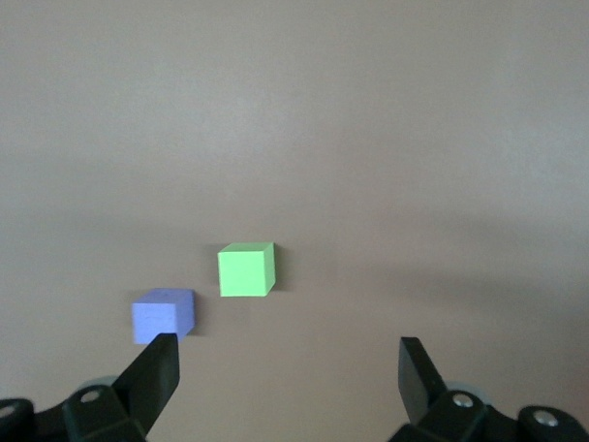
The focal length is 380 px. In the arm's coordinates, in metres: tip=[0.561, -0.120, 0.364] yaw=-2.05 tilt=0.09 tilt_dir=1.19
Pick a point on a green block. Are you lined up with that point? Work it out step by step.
Green block: pixel (246, 263)
Where the gripper would land: (329, 231)
Gap right in the image ≈ -0.106 m
Gap up in the image ≈ -0.032 m
Image right, in the arm's axes = (cos(yaw), sin(yaw)) = (cos(-2.05), sin(-2.05)) = (-0.461, -0.887)
Image up, in the arm's axes = (-sin(yaw), cos(yaw)) = (0.887, -0.461)
Move = gap right × image right + gap up × image up = -0.106 × (-0.461, -0.887) + (-0.032) × (0.887, -0.461) = (0.020, 0.109) m
New position = tip + move = (0.561, -0.120) + (0.020, 0.109) = (0.581, -0.011) m
Length of the move = √(0.020² + 0.109²) = 0.111 m
Lined up (within 0.02 m)? 0.111 ≥ 0.02, so no
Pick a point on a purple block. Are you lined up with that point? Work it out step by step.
Purple block: pixel (165, 310)
Where the gripper would land: (329, 231)
Gap right in the image ≈ -0.225 m
Gap up in the image ≈ -0.100 m
Image right, in the arm's axes = (cos(yaw), sin(yaw)) = (cos(-2.05), sin(-2.05)) = (-0.461, -0.887)
Image up, in the arm's axes = (-sin(yaw), cos(yaw)) = (0.887, -0.461)
Move = gap right × image right + gap up × image up = -0.225 × (-0.461, -0.887) + (-0.100) × (0.887, -0.461) = (0.015, 0.246) m
New position = tip + move = (0.561, -0.120) + (0.015, 0.246) = (0.576, 0.126) m
Length of the move = √(0.015² + 0.246²) = 0.246 m
Lined up (within 0.02 m)? 0.246 ≥ 0.02, so no
